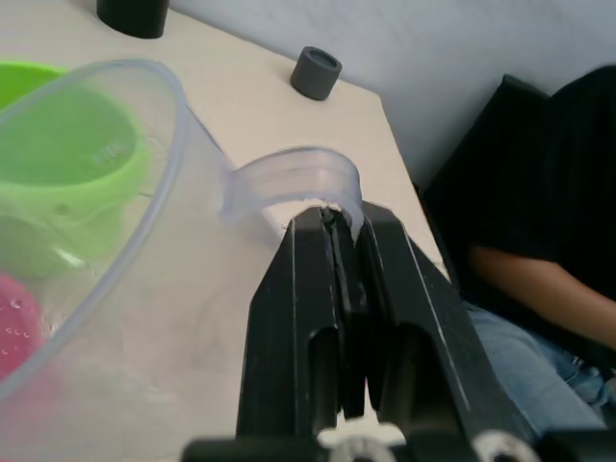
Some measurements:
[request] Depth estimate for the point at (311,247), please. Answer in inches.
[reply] 2.7 in.
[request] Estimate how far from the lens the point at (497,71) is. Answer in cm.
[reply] 75.7 cm.
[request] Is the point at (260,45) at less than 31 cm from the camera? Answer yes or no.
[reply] No.
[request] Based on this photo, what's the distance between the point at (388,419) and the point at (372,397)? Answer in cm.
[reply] 0.5 cm.
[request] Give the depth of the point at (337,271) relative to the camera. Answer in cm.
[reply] 6.6 cm.
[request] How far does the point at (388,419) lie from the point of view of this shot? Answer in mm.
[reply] 66 mm.
